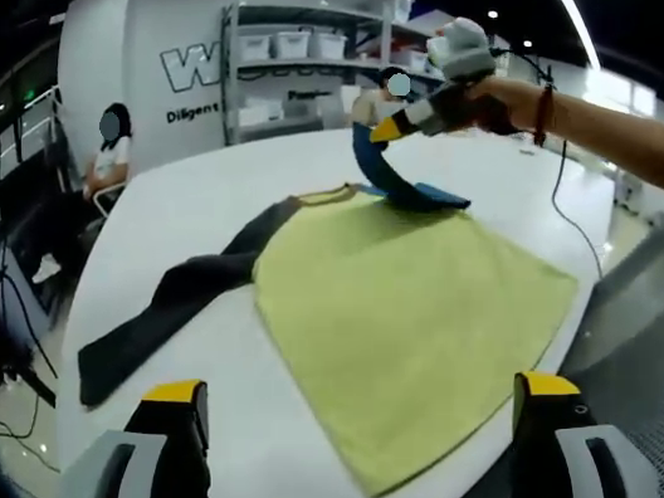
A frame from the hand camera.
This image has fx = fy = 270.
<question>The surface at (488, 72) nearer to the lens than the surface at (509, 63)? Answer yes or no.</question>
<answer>yes</answer>
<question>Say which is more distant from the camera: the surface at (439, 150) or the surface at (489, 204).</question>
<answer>the surface at (439, 150)</answer>
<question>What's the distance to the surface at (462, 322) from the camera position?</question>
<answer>231 mm</answer>
